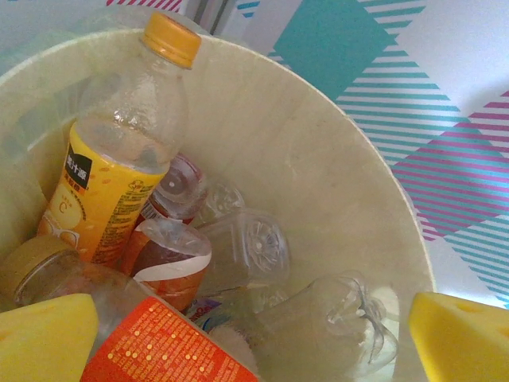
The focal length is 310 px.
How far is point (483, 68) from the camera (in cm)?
23.1
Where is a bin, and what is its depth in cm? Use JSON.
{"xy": [266, 131], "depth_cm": 27.4}
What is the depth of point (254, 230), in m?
0.265
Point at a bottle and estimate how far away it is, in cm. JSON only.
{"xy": [128, 131], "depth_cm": 18.1}
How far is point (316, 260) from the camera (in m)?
0.278
